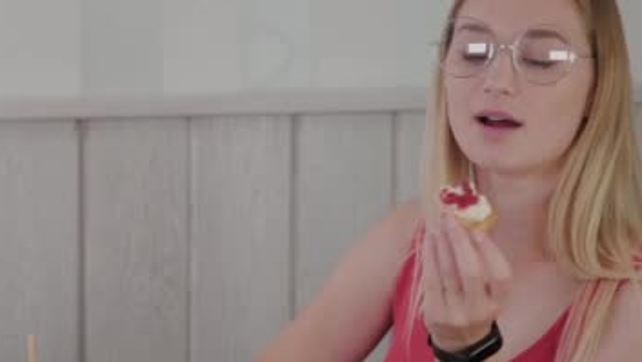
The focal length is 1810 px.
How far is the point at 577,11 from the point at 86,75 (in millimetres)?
960

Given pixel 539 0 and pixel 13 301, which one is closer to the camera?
pixel 539 0

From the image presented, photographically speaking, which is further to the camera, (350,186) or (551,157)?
(350,186)

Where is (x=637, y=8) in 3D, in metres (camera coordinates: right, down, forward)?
(0.56, -0.31, 3.19)

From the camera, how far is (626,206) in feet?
7.21

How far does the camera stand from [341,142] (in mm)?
3029

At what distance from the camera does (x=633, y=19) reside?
319 centimetres

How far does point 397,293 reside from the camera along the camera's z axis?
94.8 inches

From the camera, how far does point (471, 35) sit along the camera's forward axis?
2.23m

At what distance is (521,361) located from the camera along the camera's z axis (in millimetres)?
2174

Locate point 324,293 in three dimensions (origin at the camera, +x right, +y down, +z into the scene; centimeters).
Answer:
(1, 16, 249)

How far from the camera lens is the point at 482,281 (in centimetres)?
184

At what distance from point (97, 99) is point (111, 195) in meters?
0.16

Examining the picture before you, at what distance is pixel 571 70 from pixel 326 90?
0.88m

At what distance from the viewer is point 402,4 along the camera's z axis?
3.04 metres

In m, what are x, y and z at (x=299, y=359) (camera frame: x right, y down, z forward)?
(-0.03, 0.24, 2.46)

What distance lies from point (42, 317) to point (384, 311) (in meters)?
0.71

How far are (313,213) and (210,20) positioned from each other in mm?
372

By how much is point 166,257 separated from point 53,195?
22cm

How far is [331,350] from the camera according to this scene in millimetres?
2469

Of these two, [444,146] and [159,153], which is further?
[159,153]
